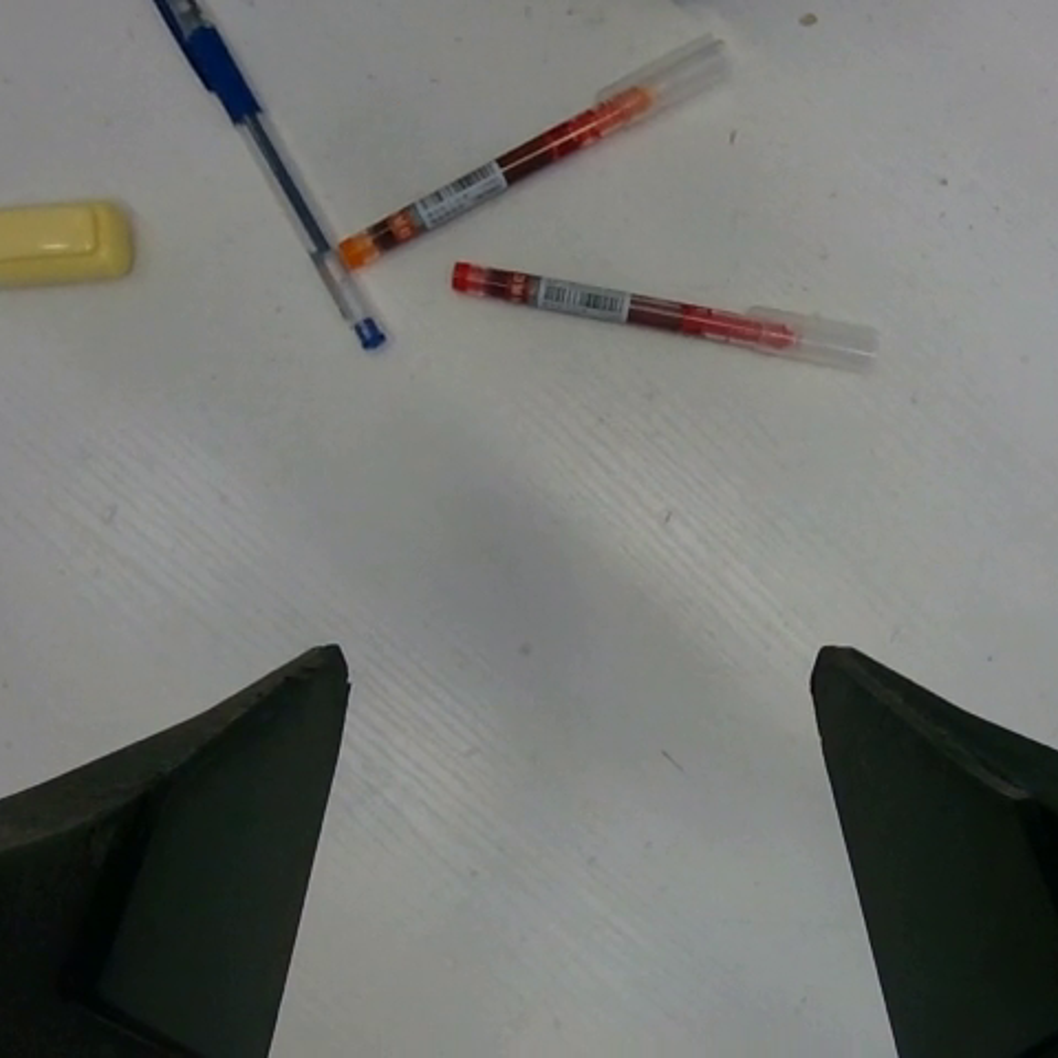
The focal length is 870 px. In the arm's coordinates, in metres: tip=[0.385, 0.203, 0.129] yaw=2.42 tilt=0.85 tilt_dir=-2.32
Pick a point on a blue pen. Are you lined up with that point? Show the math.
Blue pen: pixel (320, 243)
Spot straight below the gripper: (566, 607)
Gap right in the picture ≈ -0.079 m
Gap up in the picture ≈ 0.120 m
Picture right, in the arm's axes = (cos(yaw), sin(yaw)) = (cos(2.42), sin(2.42)) = (-0.751, 0.661)
Picture up, in the arm's axes = (-sin(yaw), cos(yaw)) = (-0.661, -0.751)
Move = gap right × picture right + gap up × picture up = -0.079 × (-0.751, 0.661) + 0.120 × (-0.661, -0.751) = (-0.020, -0.142) m
New position = tip + move = (0.385, 0.203) + (-0.020, -0.142) = (0.365, 0.061) m
Length of the move = √((-0.020)² + (-0.142)²) = 0.143 m
Lined up (within 0.02 m)? 0.143 ≥ 0.02, so no
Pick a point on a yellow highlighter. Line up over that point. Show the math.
Yellow highlighter: pixel (65, 241)
Spot straight below the gripper: (566, 607)
Gap right in the picture ≈ -0.156 m
Gap up in the picture ≈ 0.116 m
Picture right, in the arm's axes = (cos(yaw), sin(yaw)) = (cos(2.42), sin(2.42)) = (-0.751, 0.661)
Picture up, in the arm's axes = (-sin(yaw), cos(yaw)) = (-0.661, -0.751)
Move = gap right × picture right + gap up × picture up = -0.156 × (-0.751, 0.661) + 0.116 × (-0.661, -0.751) = (0.040, -0.190) m
New position = tip + move = (0.385, 0.203) + (0.040, -0.190) = (0.425, 0.013) m
Length of the move = √(0.040² + (-0.190)²) = 0.194 m
Already lined up (within 0.02 m)? 0.194 ≥ 0.02, so no
